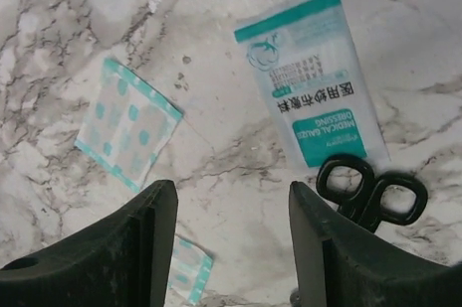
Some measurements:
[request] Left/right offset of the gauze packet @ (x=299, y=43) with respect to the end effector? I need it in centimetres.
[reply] 3.5 cm to the right.
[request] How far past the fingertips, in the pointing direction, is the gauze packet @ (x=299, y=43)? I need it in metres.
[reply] 0.095 m.
